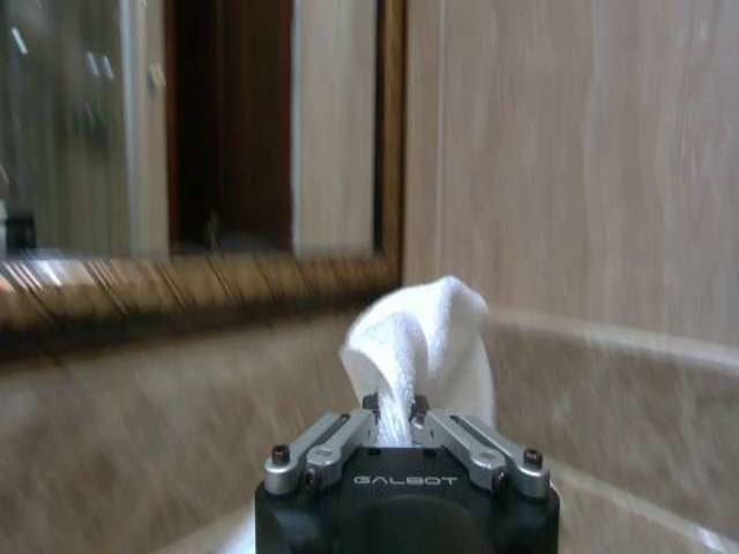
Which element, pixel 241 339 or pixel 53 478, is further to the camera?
pixel 241 339

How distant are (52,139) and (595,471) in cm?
67.2

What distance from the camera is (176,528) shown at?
0.870ft

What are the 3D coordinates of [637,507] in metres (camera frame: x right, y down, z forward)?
(0.242, 0.157, 0.343)

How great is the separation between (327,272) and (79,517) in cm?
21.6

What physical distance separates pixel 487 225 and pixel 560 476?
226 millimetres

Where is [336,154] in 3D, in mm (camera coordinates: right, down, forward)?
(-67, -166, 660)

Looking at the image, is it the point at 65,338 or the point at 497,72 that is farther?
the point at 497,72

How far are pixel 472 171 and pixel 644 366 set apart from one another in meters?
0.248

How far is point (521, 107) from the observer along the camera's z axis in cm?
44.0

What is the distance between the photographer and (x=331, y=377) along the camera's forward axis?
0.366m

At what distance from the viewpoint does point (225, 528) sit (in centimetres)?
28.9

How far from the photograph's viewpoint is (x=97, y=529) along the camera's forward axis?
0.768 ft

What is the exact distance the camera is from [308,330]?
34.7cm

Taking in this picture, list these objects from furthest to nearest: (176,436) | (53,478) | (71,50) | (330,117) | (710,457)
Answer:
(330,117) → (71,50) → (710,457) → (176,436) → (53,478)

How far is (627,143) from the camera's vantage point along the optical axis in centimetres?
36.5

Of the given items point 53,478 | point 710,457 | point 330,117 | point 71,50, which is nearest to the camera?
point 53,478

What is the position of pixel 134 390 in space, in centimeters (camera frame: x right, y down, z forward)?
(-16.1, 5.5, 25.0)

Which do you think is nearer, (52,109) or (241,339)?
(241,339)

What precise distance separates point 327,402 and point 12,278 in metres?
0.235

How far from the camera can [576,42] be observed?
0.398 m

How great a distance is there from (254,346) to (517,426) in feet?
0.976

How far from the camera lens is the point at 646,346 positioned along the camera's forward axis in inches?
13.79
